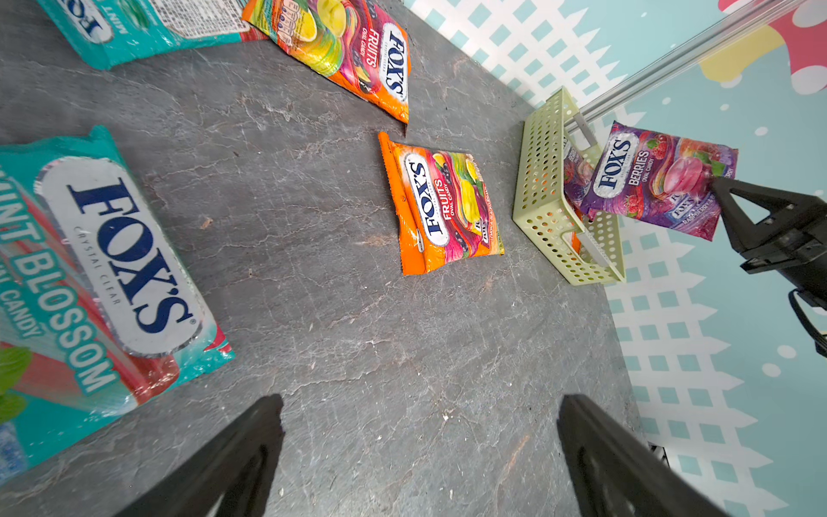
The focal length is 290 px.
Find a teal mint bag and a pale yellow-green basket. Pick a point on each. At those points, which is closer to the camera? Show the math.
Teal mint bag: pixel (110, 332), depth ≈ 13.4 cm
Pale yellow-green basket: pixel (544, 216), depth ≈ 41.0 cm
Comparison: 13.4 < 41.0
Closer: teal mint bag
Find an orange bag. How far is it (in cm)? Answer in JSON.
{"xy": [449, 228], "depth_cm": 31.4}
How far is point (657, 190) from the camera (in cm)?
38.1
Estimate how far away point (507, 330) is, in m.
0.365
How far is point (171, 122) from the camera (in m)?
0.188
